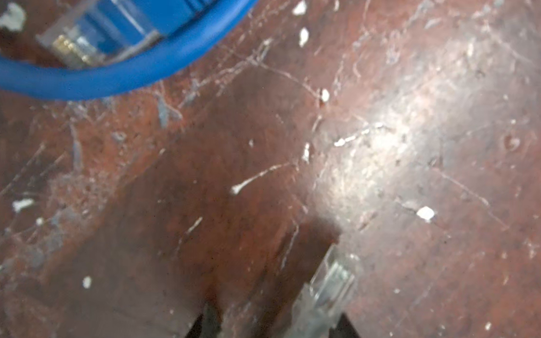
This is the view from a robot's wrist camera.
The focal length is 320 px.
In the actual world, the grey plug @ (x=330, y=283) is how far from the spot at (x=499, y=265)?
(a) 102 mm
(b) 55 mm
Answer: b
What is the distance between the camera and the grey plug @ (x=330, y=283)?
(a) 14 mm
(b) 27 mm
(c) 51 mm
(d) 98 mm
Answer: d
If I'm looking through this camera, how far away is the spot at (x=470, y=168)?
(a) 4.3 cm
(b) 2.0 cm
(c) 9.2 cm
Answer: c
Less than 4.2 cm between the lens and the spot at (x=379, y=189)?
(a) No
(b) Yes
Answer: a
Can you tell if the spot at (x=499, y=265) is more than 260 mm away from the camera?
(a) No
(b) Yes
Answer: a
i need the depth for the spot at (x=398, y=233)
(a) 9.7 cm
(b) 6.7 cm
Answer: a
